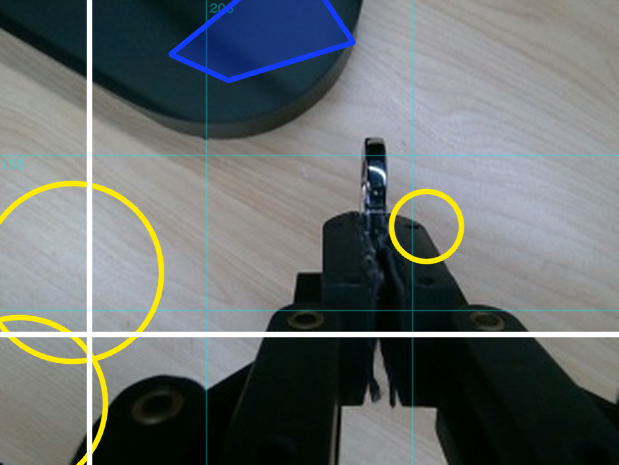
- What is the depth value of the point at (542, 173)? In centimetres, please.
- 24.3 cm.
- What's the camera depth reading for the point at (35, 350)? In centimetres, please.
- 24.1 cm.
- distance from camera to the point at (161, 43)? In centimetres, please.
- 24.9 cm.
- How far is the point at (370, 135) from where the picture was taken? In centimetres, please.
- 24.5 cm.
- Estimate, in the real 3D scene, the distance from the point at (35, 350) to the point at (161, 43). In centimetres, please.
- 17.9 cm.
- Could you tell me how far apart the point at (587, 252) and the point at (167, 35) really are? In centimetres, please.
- 26.5 cm.
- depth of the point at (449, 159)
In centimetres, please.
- 24.4 cm.
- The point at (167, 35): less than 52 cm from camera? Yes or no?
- Yes.
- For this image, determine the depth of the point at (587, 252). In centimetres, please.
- 24.0 cm.
